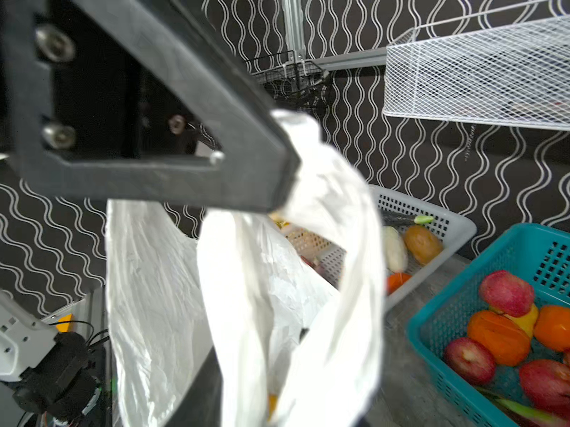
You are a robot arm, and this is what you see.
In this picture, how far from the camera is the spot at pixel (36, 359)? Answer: 30.7 centimeters
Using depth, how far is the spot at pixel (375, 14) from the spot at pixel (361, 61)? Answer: 9.1 centimeters
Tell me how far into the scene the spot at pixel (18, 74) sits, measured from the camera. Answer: 5.3 centimeters
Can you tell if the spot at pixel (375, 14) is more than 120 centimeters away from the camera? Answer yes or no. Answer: no
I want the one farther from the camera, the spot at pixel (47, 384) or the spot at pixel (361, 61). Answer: the spot at pixel (361, 61)
